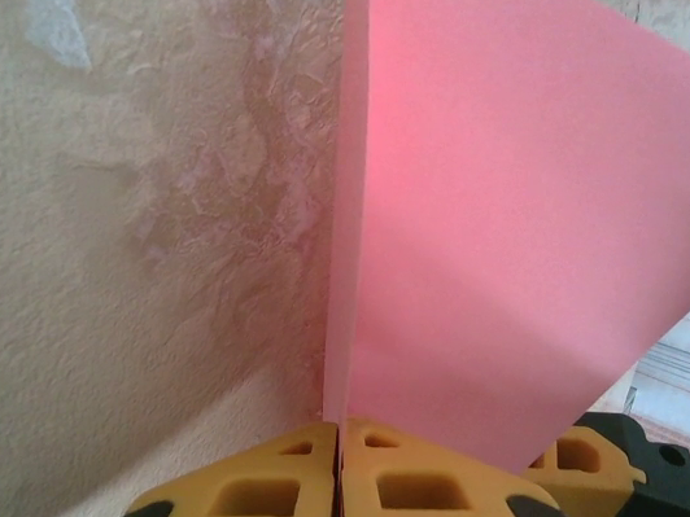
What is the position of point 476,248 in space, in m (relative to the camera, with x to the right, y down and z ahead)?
(0.026, -0.002, 0.101)

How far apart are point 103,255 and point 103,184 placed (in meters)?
0.011

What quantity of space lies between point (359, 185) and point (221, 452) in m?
0.064

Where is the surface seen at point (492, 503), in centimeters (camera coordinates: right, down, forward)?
(1.8, 3.0, 6.2)

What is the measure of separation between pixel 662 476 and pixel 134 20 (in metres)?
0.151

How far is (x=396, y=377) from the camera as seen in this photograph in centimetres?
11.0

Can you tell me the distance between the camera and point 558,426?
0.121 meters

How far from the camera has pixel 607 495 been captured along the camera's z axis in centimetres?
12.5

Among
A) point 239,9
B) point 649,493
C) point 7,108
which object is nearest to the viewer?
point 7,108

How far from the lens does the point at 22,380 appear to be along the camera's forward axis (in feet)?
0.233

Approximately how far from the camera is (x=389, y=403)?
4.47 inches

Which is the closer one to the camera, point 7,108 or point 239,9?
point 7,108

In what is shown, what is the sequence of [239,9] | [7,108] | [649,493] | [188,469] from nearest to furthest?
[7,108], [239,9], [188,469], [649,493]

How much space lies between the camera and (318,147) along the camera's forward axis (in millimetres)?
103

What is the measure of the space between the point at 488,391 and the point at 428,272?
0.108 feet

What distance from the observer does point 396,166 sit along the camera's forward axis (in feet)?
0.307

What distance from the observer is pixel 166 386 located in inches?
3.59

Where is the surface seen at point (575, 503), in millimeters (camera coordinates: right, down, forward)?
(58, 62, 128)

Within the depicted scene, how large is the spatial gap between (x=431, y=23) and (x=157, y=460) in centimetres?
9.7

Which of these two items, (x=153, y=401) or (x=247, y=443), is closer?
(x=153, y=401)

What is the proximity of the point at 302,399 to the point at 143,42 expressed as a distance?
86 mm

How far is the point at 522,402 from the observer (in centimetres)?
11.5
